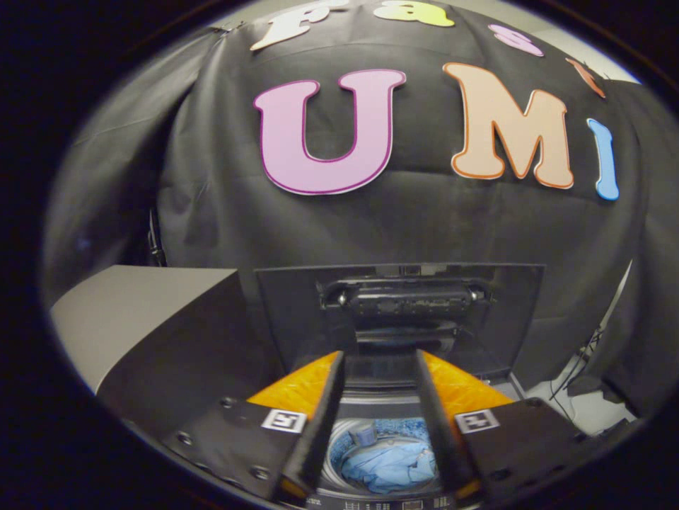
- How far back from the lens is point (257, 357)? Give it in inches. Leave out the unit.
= 10.9
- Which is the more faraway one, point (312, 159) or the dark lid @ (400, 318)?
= point (312, 159)
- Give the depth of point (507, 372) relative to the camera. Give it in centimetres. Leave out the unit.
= 25.2
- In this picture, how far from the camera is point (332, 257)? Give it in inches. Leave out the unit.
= 19.1
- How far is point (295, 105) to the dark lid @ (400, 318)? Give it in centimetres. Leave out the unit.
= 48.1
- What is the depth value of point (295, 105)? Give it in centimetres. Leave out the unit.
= 37.5
